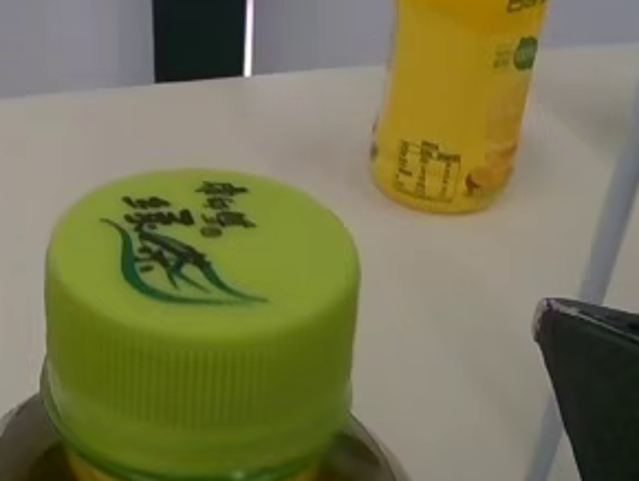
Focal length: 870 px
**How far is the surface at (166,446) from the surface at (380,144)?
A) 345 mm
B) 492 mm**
A

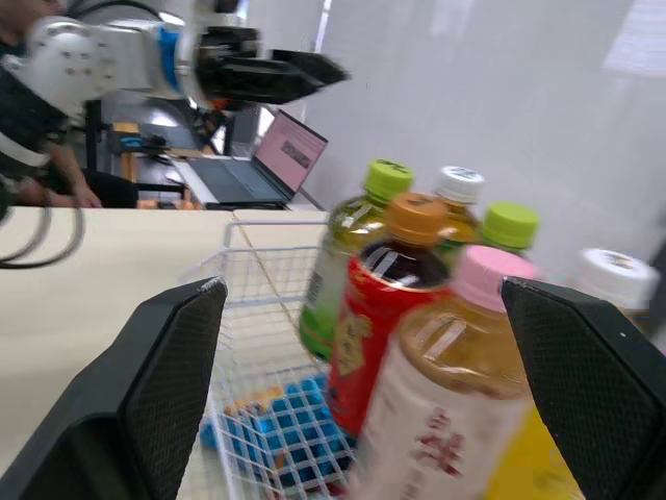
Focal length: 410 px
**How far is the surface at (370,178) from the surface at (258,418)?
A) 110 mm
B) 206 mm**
B

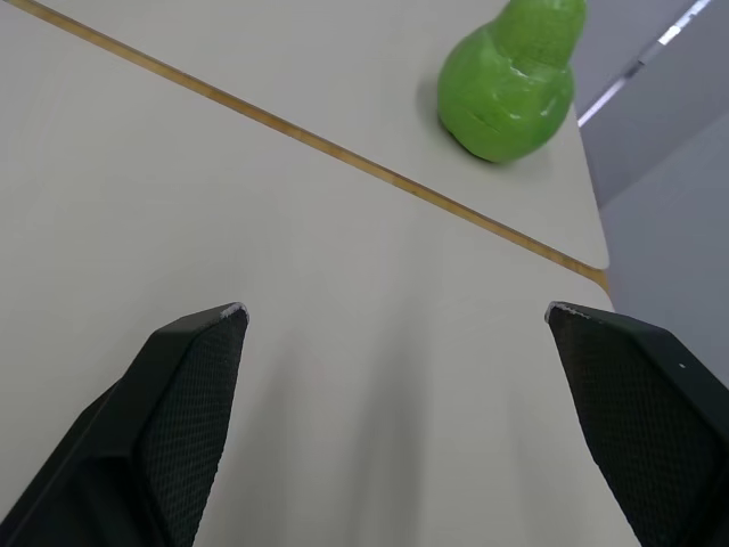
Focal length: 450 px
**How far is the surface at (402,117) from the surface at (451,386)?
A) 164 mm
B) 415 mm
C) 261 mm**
A

